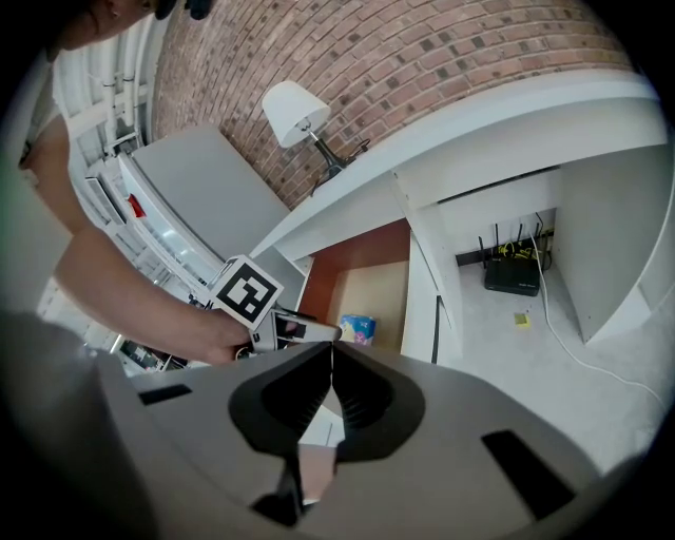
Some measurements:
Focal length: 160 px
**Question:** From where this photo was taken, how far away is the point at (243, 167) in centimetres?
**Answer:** 74.6 cm

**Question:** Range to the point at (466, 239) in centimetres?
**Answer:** 60.4 cm

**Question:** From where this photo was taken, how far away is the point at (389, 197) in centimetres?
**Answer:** 19.5 cm

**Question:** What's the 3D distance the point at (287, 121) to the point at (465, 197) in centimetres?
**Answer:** 65.9 cm

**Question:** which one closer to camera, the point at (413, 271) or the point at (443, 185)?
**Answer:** the point at (443, 185)

